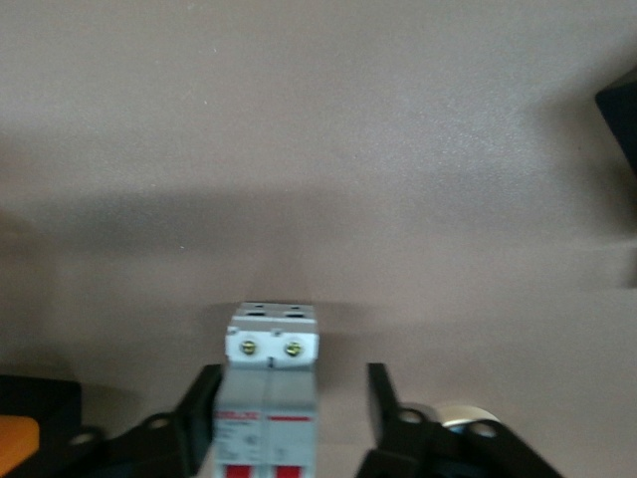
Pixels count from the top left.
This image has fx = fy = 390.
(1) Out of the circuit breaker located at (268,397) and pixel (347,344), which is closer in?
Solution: The circuit breaker located at (268,397).
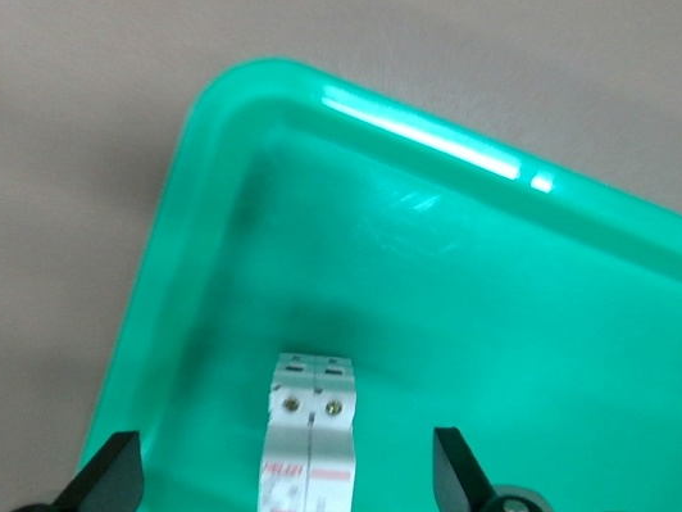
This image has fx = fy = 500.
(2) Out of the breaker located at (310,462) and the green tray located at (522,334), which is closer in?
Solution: The breaker.
